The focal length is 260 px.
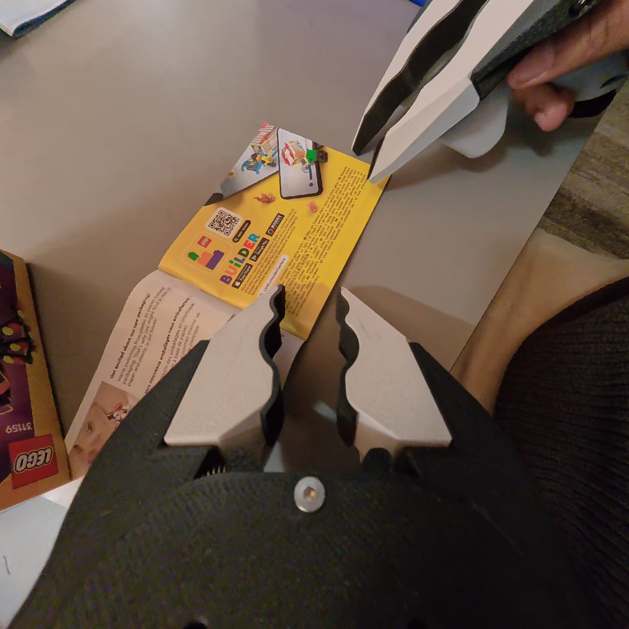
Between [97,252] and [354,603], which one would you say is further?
[97,252]

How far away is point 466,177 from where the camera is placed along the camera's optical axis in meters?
0.188

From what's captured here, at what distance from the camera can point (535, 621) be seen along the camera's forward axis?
37 millimetres

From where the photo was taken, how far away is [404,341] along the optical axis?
94 mm

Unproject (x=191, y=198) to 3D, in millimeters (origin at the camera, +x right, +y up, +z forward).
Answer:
(-85, 81, 183)

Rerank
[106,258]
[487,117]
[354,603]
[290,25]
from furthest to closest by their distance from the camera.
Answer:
[290,25] > [106,258] > [487,117] > [354,603]

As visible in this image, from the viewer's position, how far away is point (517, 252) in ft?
0.570

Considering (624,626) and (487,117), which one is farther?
(487,117)

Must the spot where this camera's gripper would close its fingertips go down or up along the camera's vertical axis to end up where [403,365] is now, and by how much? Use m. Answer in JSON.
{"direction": "down", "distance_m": 0.031}

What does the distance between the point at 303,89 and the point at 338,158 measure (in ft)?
0.237

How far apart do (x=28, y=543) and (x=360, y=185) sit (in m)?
0.274

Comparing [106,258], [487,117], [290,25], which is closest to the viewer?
[487,117]

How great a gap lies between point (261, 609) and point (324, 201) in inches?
7.39

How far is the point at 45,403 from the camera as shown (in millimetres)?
140

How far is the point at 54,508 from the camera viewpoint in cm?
13.5

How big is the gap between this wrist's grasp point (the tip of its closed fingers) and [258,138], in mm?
131

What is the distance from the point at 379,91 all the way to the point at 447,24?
0.136ft

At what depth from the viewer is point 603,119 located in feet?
3.631

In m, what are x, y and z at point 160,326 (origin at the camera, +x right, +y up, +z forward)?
(-0.090, -0.007, 0.155)

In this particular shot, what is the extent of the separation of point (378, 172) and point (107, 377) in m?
0.200

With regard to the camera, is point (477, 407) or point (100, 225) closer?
point (477, 407)

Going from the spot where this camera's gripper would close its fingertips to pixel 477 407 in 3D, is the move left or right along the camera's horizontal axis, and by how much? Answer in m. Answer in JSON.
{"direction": "right", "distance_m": 0.044}

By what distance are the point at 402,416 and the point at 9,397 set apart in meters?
0.177

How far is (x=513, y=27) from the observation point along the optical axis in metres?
0.107

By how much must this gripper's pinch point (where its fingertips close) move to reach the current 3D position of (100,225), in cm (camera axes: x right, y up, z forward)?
(-14.4, 4.5, 2.4)

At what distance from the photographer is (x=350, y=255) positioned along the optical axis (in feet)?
0.567

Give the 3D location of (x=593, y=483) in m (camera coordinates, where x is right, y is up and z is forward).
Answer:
(0.135, -0.082, 0.128)
